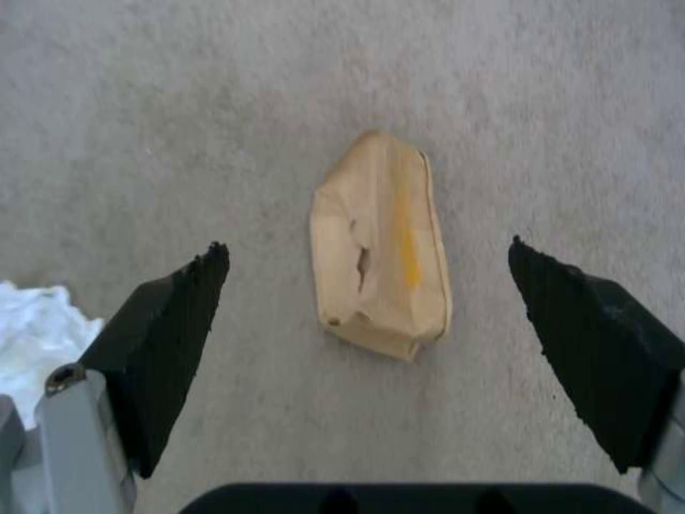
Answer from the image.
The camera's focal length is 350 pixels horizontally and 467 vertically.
Q1. What's the depth of point column 553, row 228 in this frame? (Unit: inches) Tell me briefly.
A1. Estimated at 16.6 inches.

Q2. how far away is the paper bag at column 382, row 242 from the camera in this shot
(Unit: inches) Answer in a sentence.
A2. It's about 12.0 inches away.

Q3. Find which of the tissue wad at column 36, row 328 and point column 633, row 230 lies farther from the camera. Answer in a sentence.
A3. Point column 633, row 230 is the more distant one.

Q4. What is the distance between the camera and point column 453, row 216? (Unit: inches) Answer in a sentence.
A4. The depth is 15.7 inches.

